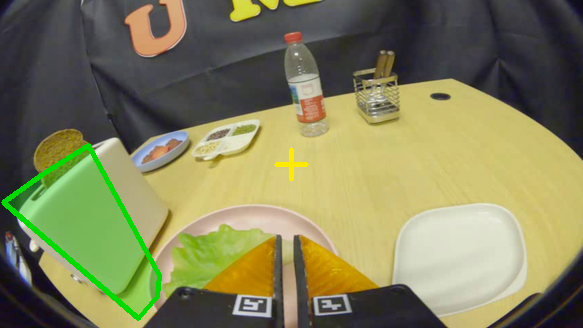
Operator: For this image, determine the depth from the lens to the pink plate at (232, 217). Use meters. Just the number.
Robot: 0.268
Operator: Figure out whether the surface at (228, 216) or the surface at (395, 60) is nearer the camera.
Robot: surface at (228, 216)
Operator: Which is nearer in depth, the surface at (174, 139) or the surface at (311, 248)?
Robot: surface at (311, 248)
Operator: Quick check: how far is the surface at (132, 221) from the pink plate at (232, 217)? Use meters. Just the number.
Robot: 0.145
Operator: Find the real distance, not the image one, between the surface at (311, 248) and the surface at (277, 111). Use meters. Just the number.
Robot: 0.615
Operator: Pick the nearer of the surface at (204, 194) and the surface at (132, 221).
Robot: surface at (132, 221)
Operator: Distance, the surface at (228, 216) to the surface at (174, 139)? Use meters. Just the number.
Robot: 0.470
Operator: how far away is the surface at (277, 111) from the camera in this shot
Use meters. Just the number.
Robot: 0.687
